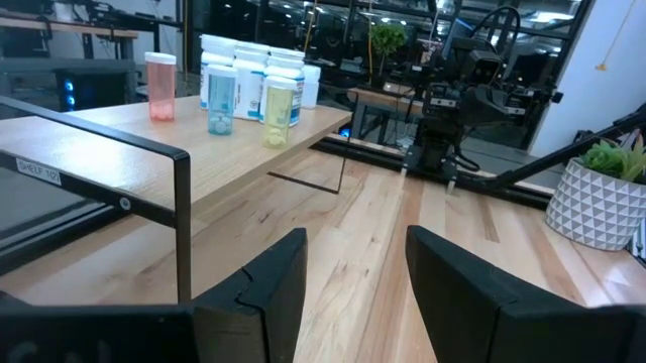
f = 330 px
the point at 626,70 depth value	336.1 centimeters.
more distant of the point at 458,86 / the point at 12,86	The point at 12,86.
more distant: the point at 240,186 or the point at 156,219	The point at 240,186.
farther item, the point at 618,293 vs the point at 595,135	The point at 595,135.
straight-line distance the point at 12,86 to the point at 618,293	405.6 centimeters.
Euclidean distance the point at 595,135 to the point at 458,86	30.5 centimeters.
